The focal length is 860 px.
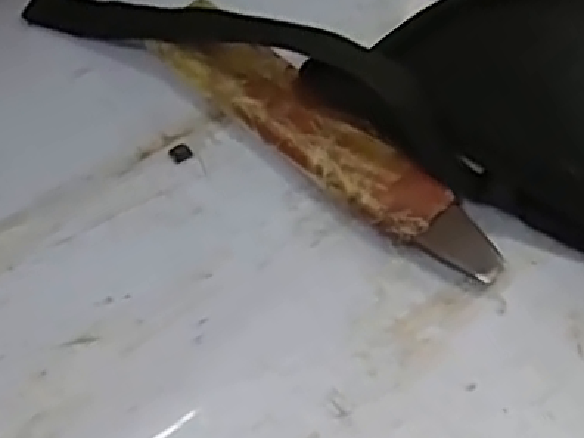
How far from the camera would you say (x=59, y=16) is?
40.9 cm

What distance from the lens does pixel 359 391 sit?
0.31 m

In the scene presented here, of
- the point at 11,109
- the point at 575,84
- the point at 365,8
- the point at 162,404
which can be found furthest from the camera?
the point at 365,8

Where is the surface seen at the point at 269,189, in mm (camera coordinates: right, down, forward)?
(-10, -12, 362)

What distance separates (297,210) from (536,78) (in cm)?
11.0

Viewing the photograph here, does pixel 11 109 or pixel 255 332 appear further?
pixel 11 109

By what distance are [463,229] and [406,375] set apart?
64mm

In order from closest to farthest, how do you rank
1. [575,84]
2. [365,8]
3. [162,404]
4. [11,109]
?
1. [162,404]
2. [575,84]
3. [11,109]
4. [365,8]

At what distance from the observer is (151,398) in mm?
308

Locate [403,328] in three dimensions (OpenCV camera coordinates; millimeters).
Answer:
(42, 42, 327)

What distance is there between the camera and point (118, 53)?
39.7cm

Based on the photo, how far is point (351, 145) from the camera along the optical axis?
353mm

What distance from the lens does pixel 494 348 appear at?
32.1 cm

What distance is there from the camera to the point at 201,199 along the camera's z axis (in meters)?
0.36

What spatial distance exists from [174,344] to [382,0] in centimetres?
20.7

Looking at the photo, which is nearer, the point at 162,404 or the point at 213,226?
the point at 162,404

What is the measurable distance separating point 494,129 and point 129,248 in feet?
0.52

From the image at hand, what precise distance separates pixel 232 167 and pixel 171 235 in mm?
42

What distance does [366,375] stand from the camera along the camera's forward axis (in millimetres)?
316

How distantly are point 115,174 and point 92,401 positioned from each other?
101 mm

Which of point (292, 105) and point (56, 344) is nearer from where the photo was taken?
point (56, 344)

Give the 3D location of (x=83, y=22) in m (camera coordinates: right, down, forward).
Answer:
(-0.098, -0.092, 0.406)

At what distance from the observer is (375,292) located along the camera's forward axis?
0.33 metres
